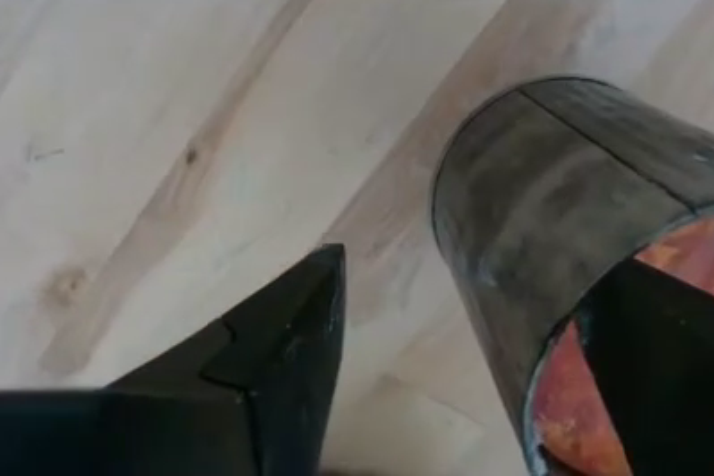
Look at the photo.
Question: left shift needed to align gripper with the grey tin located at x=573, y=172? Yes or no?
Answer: no

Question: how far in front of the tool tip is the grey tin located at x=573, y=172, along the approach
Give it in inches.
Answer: Approximately 0.4 inches.

